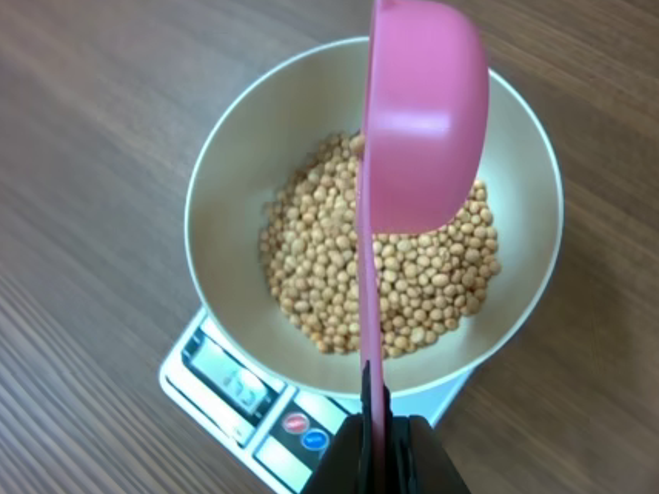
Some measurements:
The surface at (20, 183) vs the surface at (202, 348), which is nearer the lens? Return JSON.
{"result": "surface at (202, 348)"}

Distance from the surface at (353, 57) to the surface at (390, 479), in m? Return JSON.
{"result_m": 0.215}

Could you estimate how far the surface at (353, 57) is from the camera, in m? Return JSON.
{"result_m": 0.251}

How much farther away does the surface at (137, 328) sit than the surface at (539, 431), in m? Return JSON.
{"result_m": 0.078}

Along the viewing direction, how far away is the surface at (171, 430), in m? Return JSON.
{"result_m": 0.321}

